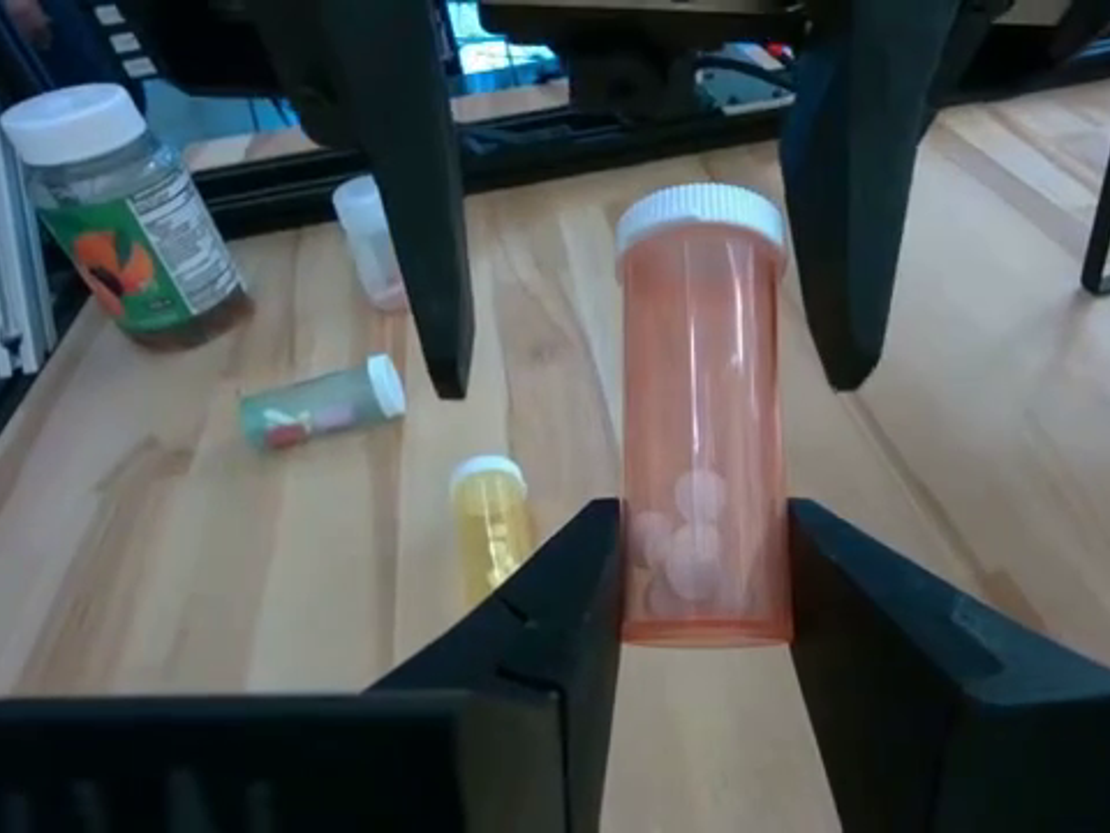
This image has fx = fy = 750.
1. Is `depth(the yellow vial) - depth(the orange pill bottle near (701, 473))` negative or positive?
positive
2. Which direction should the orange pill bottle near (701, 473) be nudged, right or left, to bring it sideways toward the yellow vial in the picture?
left
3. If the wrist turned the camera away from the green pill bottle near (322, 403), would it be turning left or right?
right
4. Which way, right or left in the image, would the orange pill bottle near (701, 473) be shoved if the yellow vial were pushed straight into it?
right
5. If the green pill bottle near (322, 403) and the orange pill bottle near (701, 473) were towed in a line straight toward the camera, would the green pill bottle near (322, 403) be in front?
no
